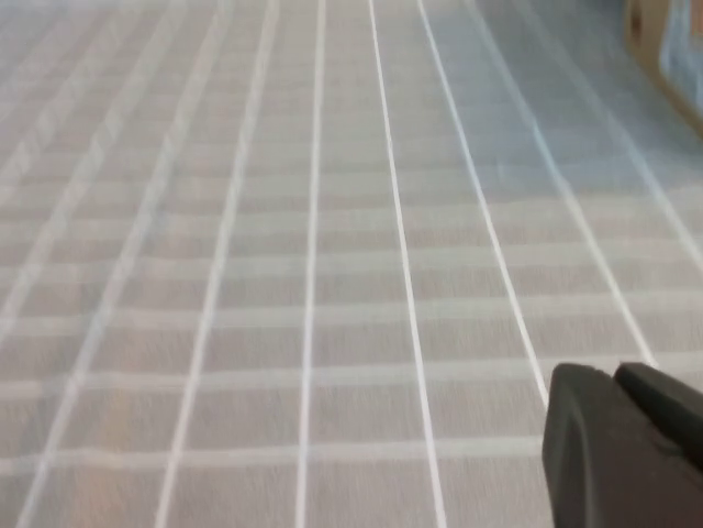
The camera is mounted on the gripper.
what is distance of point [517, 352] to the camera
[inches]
Maybe 11.4 inches.
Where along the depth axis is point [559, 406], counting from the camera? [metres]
Maybe 0.107 metres.
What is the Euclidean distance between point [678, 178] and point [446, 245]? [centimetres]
Best guess: 14.9 centimetres.
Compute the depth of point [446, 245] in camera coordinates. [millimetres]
Around 351 millimetres.
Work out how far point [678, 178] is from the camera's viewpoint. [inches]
The depth is 15.3 inches.
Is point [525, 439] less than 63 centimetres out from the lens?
Yes
